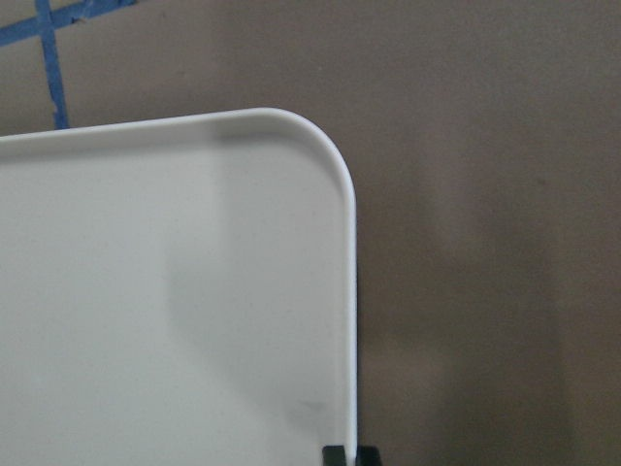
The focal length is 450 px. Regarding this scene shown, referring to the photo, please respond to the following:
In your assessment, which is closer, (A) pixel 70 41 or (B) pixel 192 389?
(B) pixel 192 389

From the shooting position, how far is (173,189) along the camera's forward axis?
0.705 feet

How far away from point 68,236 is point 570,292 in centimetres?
23.3

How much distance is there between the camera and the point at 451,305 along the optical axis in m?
0.19

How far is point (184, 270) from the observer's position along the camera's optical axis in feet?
0.69

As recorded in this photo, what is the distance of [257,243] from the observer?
20.3cm

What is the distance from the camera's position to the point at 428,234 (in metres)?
0.19

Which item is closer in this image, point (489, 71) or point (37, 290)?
point (489, 71)

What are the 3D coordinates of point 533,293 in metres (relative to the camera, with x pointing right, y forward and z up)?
(0.088, 0.177, -0.025)

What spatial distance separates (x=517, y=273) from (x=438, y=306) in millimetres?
34

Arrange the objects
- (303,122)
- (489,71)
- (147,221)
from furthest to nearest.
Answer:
(147,221), (303,122), (489,71)

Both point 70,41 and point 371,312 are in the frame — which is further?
point 70,41

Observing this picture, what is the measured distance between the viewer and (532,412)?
0.18 meters

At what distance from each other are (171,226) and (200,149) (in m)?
0.04

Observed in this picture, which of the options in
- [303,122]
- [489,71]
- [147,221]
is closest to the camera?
[489,71]

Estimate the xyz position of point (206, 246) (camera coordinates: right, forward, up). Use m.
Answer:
(-0.049, 0.209, -0.007)

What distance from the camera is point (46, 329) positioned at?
0.23 m

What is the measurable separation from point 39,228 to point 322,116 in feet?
0.53

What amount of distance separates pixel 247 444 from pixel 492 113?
0.18m

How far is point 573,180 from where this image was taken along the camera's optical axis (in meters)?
0.17

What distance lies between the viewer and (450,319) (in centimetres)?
18.9

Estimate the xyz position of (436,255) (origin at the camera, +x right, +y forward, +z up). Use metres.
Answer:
(0.052, 0.188, -0.010)
